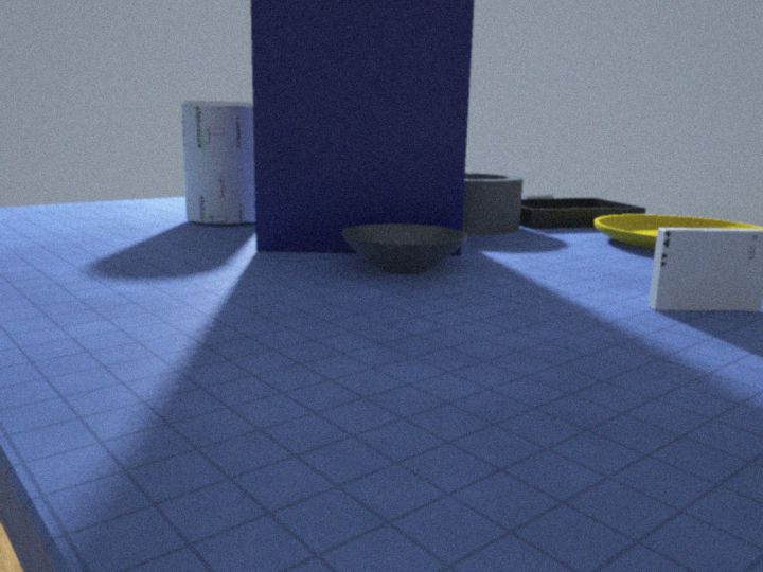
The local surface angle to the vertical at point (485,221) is 0°.
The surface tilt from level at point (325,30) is 90°.
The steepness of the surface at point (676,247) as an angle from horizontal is 90°.
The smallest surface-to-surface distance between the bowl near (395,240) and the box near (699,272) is 0.116 m.
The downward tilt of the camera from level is 14°.
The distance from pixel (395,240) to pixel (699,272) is 0.203 m.
